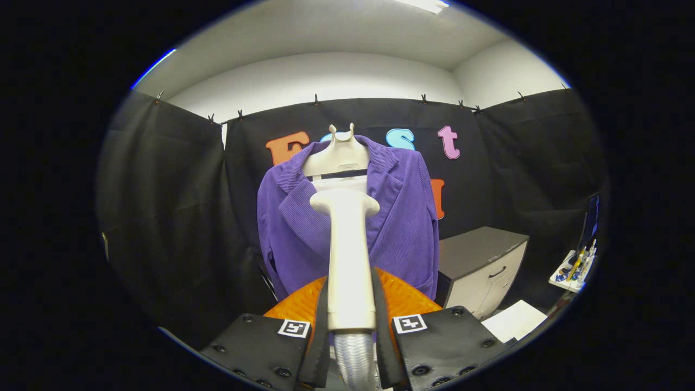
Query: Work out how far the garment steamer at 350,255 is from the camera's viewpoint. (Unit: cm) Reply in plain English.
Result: The garment steamer at 350,255 lies at roughly 12.0 cm from the camera.
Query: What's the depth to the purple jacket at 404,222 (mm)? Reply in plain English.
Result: The purple jacket at 404,222 lies at roughly 410 mm from the camera.
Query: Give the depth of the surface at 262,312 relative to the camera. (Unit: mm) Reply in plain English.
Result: The range from the camera to the surface at 262,312 is 887 mm.
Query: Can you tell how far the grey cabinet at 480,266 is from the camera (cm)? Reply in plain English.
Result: Measured from the camera, the grey cabinet at 480,266 is 44.7 cm away.
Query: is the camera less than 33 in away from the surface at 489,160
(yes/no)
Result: no
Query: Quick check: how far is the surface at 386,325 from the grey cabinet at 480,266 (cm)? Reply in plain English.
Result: Going straight from the surface at 386,325 to the grey cabinet at 480,266 covers 59.5 cm.
